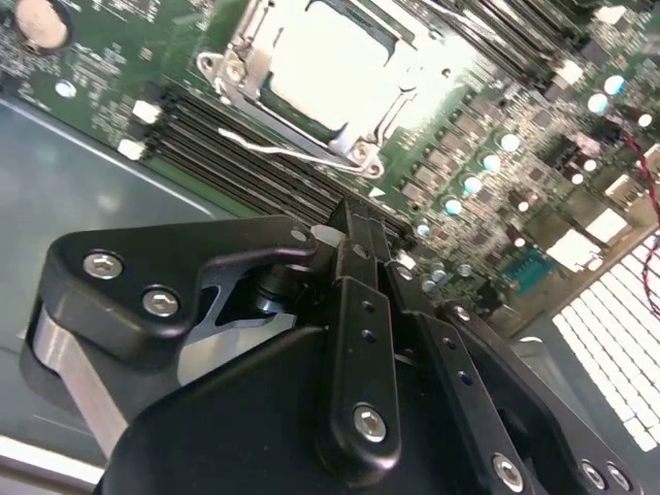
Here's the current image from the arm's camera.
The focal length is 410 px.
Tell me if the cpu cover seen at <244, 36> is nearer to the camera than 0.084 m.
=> No
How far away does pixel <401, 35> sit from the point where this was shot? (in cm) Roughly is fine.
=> 18 cm
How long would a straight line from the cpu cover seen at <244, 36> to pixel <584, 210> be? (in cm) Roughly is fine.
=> 18 cm
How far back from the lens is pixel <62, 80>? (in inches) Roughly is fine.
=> 7 in
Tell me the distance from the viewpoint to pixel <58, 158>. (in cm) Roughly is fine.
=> 20 cm
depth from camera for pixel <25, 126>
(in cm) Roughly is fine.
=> 19 cm
